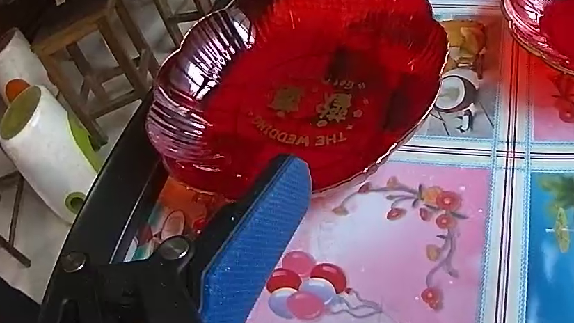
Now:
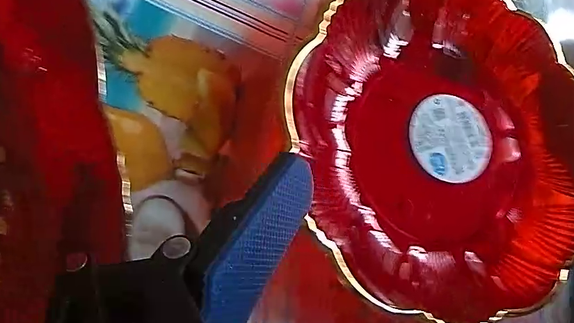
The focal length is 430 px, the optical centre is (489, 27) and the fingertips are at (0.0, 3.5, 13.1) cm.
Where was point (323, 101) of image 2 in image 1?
[526, 17]
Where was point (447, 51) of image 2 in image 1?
out of view
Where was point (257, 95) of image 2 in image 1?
[494, 28]
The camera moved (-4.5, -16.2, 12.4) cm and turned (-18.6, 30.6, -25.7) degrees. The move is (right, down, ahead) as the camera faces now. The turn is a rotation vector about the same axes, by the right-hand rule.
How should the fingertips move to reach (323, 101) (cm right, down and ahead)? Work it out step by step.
Same point in image 1: (526, 17)
Lens distortion: large, but it has little effect on this depth
Without the rotation = (526, 17) rotated by (18.6, -30.6, 25.7) degrees = (320, -173)
Disparity in y = -173 − 101 = -274 px
Pixels from centre = -173 − 27 = -200 px
Depth = (focal length × move down − pixels from centre × move ahead) / disparity = (430 × (-16.2) − (-200) × 12.4) / (-274) = (-6966 − (-2480)) / (-274) = -4486 / (-274) = 16.4 cm
Right of the camera ≈ -6.8 cm
Down from the camera ≈ 3.0 cm
From the fingertips = (right, down, depth) − fingertips = (-6.8, 3.0, 16.4) − (0.0, 3.5, 13.1) = (-6.8, -0.5, 3.3) cm
Would the fingertips close on that exact spot? no
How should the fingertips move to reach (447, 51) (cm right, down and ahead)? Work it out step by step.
Same point in image 1: out of view, so can't triangulate
Estimated depth ≈ 21.9 cm
Right of the camera = (x − centre x) × depth / focal length = (447 − 489) × 21.9 / 430 = -2.1 cm
Down from the camera = (y − centre y) × depth / focal length = (51 − 27) × 21.9 / 430 = 1.2 cm
From the fingertips = (right, down, depth) − fingertips = (-2.1, 1.2, 21.9) − (0.0, 3.5, 13.1) = (-2.1, -2.3, 8.8) cm
Would the fingertips close on that exact spot? no
